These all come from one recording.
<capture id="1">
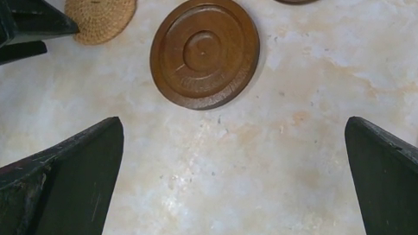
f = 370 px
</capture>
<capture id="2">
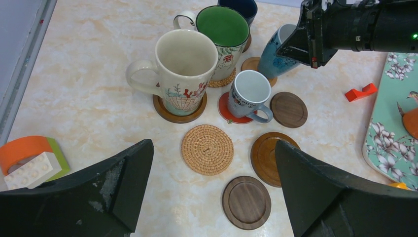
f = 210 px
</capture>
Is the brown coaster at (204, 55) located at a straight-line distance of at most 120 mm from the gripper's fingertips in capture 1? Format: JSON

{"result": false}

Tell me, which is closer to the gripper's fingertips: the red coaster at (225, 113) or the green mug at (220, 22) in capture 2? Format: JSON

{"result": "red coaster"}

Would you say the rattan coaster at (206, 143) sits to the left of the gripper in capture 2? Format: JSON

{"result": true}

